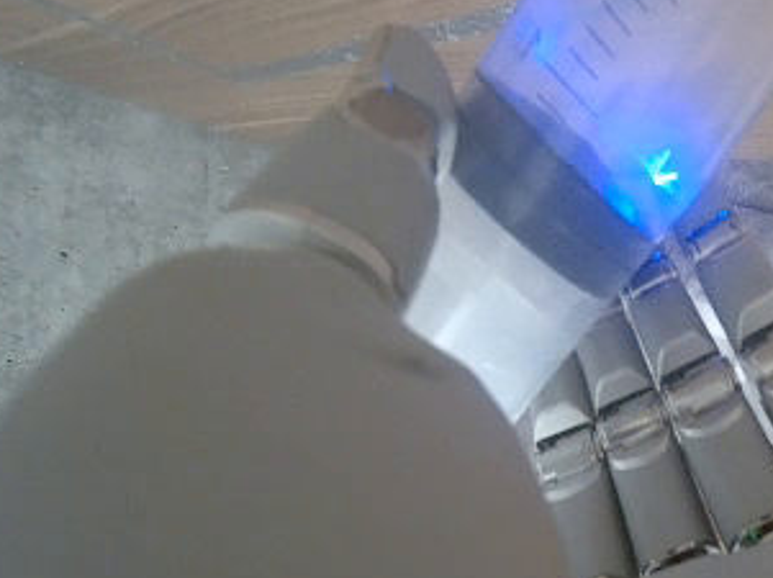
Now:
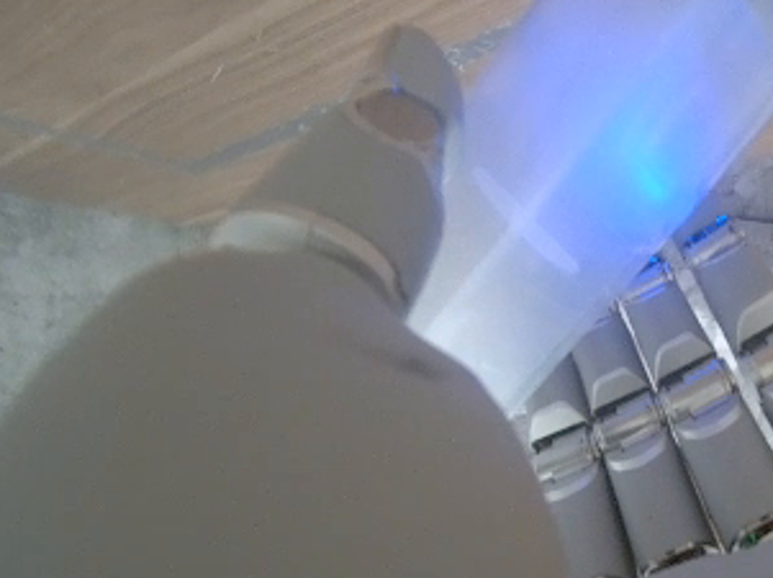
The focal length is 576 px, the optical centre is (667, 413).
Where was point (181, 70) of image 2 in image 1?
out of view
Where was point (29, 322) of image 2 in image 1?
[47, 209]
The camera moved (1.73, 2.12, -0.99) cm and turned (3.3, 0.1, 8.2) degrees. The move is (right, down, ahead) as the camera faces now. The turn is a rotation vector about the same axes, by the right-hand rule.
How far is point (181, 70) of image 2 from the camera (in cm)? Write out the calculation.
In image 1: out of view, so can't triangulate
Depth: about 35.4 cm
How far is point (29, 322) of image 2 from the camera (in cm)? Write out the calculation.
In image 1: (47, 209)
Lens distortion: small, but non-square pixels can throw off triangulation
Depth: about 58.4 cm
